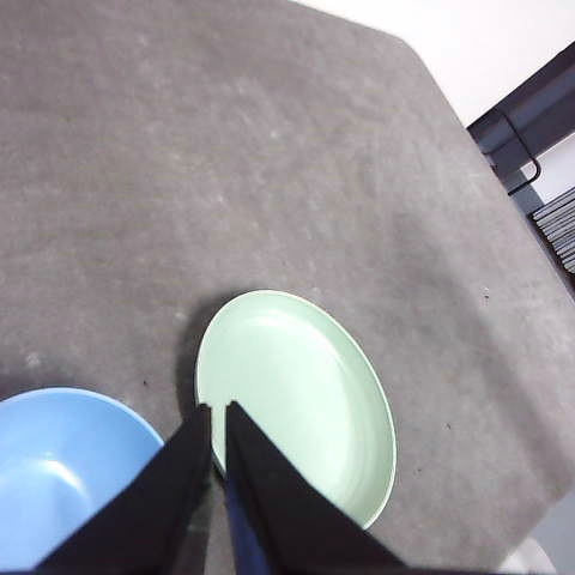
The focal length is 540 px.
Mirror this picture across its horizontal midline: is the blue bowl at <36, 464> now left or right of centre? Format: JSON -> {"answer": "left"}
Should the operator aim the camera further right or left to push the blue bowl at <36, 464> out of the frame sooner? Format: JSON -> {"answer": "right"}
